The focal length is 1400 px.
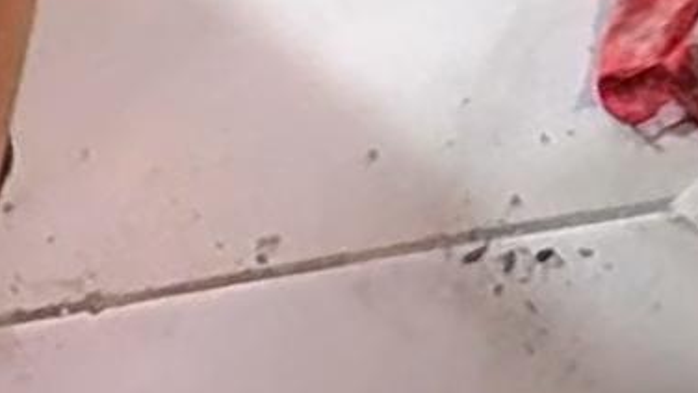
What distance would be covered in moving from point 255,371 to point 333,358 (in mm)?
24

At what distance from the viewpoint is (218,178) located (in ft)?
1.45

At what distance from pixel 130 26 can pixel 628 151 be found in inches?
6.57

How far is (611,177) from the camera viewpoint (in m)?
0.45

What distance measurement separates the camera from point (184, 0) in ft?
1.53

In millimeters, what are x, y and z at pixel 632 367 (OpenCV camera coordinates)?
(85, 52, 426)

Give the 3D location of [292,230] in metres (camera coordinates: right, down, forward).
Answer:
(-0.018, 0.011, 0.437)

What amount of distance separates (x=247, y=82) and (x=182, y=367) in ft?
0.32

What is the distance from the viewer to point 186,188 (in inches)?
17.33

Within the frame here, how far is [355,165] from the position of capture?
45.1 centimetres

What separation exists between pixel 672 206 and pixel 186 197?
0.15m

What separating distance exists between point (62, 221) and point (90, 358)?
0.04 metres

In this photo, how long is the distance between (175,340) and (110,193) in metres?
0.05

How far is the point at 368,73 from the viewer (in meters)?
0.47

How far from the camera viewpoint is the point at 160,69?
1.485 ft

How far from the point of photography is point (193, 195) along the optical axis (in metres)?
0.44

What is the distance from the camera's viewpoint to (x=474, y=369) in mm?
425

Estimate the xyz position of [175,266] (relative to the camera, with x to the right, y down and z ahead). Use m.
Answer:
(-0.054, 0.021, 0.432)
